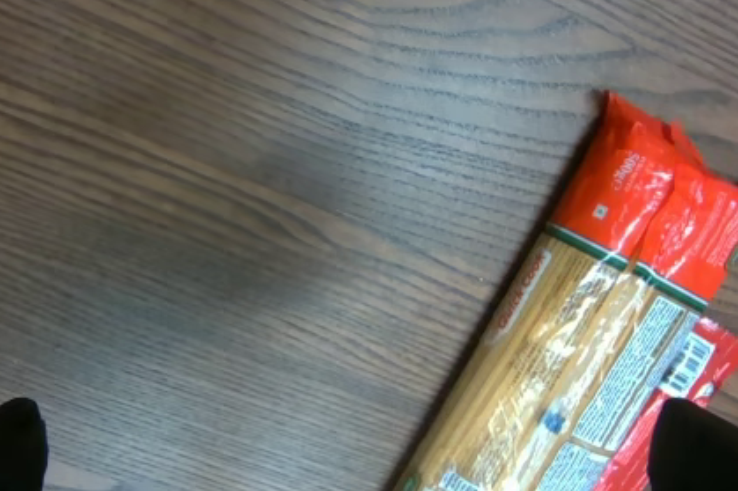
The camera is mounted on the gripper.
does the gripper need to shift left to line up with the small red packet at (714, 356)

no

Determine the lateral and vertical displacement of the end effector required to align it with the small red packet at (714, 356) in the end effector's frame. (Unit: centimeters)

Go 19.2 centimeters right and 11.4 centimeters down.

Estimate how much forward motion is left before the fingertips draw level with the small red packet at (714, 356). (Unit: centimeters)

It's 16.2 centimeters.

